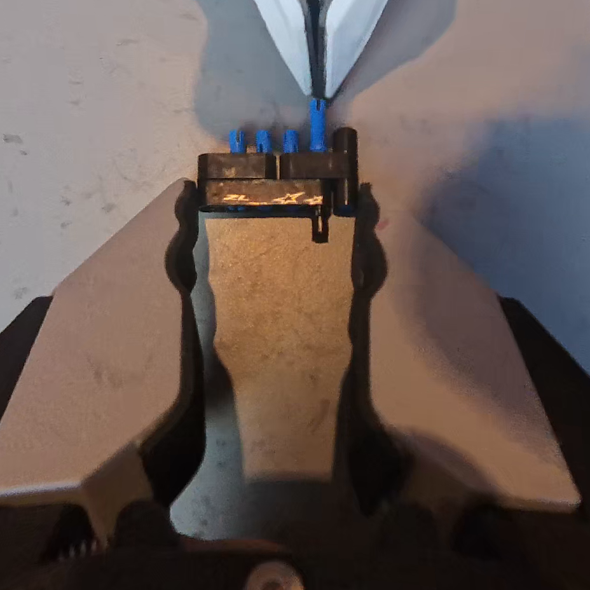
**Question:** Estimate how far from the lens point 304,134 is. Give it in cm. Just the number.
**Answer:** 15.5

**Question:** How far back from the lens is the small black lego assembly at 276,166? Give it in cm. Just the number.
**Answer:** 14.8

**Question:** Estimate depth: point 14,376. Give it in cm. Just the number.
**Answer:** 7.8

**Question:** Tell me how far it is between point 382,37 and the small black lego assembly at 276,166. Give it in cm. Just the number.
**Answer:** 5.9

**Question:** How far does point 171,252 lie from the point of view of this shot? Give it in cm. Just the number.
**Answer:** 10.3

